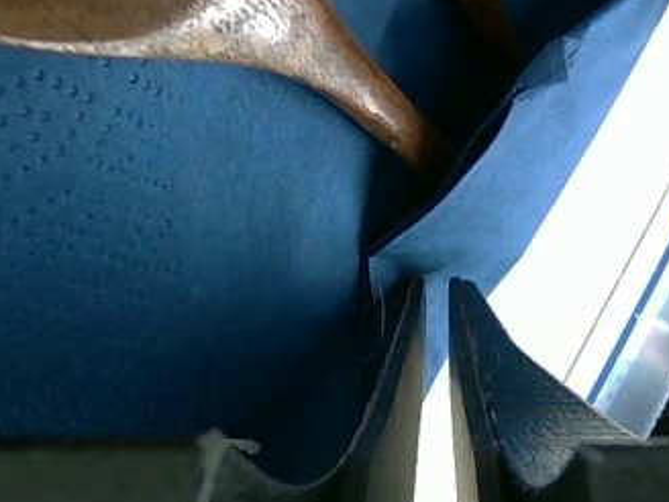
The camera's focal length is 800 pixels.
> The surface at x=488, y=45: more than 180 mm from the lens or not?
No
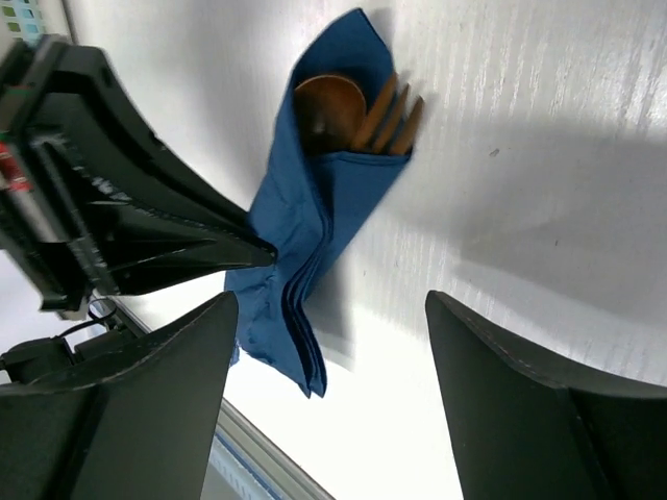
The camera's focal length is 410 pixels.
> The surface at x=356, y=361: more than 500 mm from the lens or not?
No
